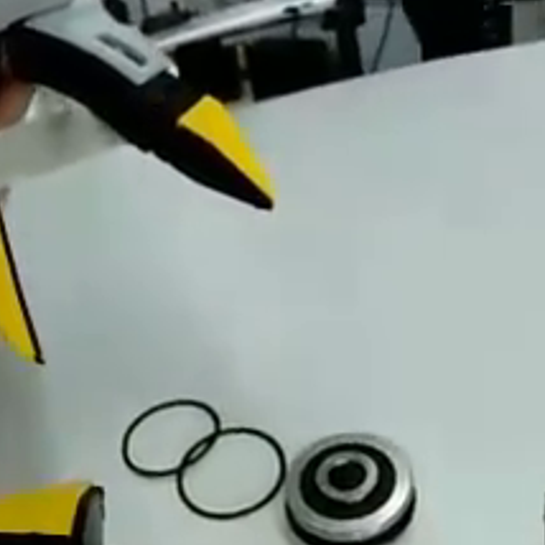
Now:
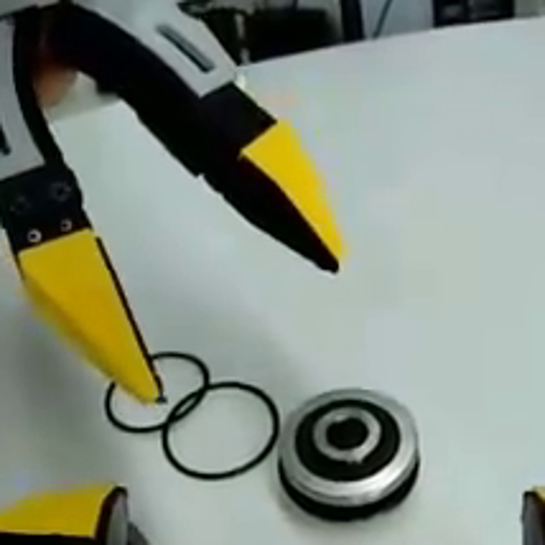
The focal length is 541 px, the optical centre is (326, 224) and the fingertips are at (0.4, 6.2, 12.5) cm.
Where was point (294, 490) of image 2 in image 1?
[300, 528]
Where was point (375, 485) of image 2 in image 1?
[374, 521]
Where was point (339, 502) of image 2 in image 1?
[342, 538]
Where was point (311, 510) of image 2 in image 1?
out of view
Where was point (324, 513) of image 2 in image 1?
out of view
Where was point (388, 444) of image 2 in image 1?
[385, 484]
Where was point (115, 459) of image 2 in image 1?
[133, 500]
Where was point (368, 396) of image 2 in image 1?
[366, 439]
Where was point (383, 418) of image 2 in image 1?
[380, 460]
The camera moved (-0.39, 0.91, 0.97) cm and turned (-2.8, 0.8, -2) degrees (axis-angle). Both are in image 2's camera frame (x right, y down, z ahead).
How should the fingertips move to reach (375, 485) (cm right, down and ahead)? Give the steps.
Same point in image 1: (374, 521)
Lens distortion: significant, but it mostly cancels in the depth
Corrected for the turn = (374, 521) rotated by (2.8, -0.8, 2) degrees = (356, 489)
Disparity in x = 356 - 375 = -19 px
Pixels from centre = 356 - 326 = 30 px
Depth = (focal length * move right - pixels from centre * move ahead) / disparity = (541 * (-0.39) - 30 * 0.97) / (-19) = (-210.99 - 29.1) / (-19) = -240.09 / (-19) = 12.6 cm
Right of the camera ≈ 1.2 cm
Down from the camera ≈ 6.6 cm
From the fingertips = (right, down, depth) - fingertips = (1.2, 6.6, 12.6) - (0.4, 6.2, 12.5) = (0.8, 0.4, 0.1) cm
Between the fingers? yes
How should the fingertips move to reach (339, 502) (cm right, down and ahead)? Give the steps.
Same point in image 1: (342, 538)
Lens distortion: too large to triangulate
Depth ≈ 13.6 cm
Right of the camera ≈ 0.4 cm
Down from the camera ≈ 7.7 cm
From the fingertips = (right, down, depth) - fingertips = (0.4, 7.7, 13.6) - (0.4, 6.2, 12.5) = (0.0, 1.5, 1.1) cm
Between the fingers? maybe
